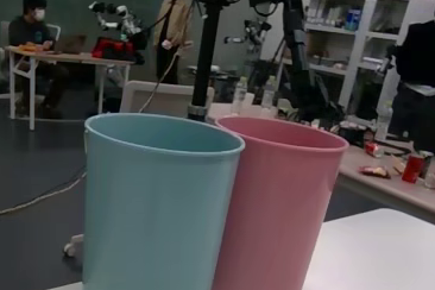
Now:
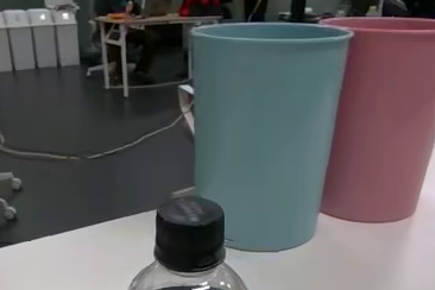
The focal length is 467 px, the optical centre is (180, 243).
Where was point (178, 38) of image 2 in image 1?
[91, 77]
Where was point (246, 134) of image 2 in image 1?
[136, 236]
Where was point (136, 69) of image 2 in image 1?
[44, 102]
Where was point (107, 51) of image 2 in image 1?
[15, 81]
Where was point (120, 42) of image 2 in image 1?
[30, 74]
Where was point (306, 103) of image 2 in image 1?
[196, 211]
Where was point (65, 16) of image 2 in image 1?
out of view
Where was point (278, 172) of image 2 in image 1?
[167, 274]
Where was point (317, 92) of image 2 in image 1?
[208, 200]
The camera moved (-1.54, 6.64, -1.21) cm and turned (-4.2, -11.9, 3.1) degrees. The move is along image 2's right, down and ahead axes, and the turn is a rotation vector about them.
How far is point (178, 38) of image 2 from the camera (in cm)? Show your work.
In image 1: (91, 77)
Lens distortion: small
Without the rotation = (91, 77) rotated by (4.2, 11.9, -3.1) degrees = (178, 44)
Disparity in y = 44 - 38 = 6 px, too small to triangulate
Depth ≈ 611.0 cm
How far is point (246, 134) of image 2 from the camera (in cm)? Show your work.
In image 1: (136, 236)
Lens distortion: small
Without the rotation = (136, 236) rotated by (4.2, 11.9, -3.1) degrees = (232, 201)
Disparity in y = 201 - 134 = 67 px
Pixels from centre = 201 - 243 = -42 px
Depth = (focal length · move down - pixels from centre · move ahead) / disparity = (467 · 6.64 - (-42) · (-1.21)) / 67 = (3100.88 - 50.82) / 67 = 3050.06 / 67 = 45.5 cm
